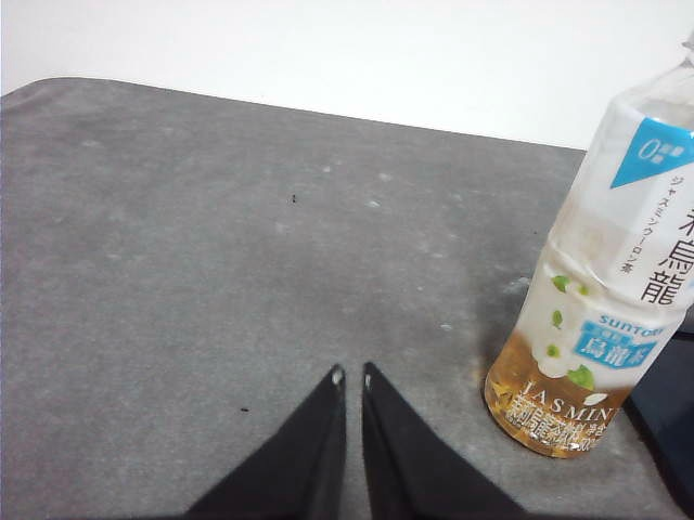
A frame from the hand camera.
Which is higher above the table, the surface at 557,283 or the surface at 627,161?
The surface at 627,161.

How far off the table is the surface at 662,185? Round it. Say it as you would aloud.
Fifteen centimetres.

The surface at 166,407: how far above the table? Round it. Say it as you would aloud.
Zero centimetres.

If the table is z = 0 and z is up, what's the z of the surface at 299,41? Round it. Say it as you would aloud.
Nine centimetres.

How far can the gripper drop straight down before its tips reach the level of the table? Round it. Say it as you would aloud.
Twelve centimetres.

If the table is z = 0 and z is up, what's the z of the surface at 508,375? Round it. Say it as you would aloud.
Four centimetres.

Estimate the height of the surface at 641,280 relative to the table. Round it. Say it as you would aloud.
Eleven centimetres.

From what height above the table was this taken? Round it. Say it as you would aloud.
Twenty-one centimetres.

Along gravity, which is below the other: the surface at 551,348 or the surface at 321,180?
The surface at 321,180.

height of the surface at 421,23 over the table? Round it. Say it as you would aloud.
Thirteen centimetres.

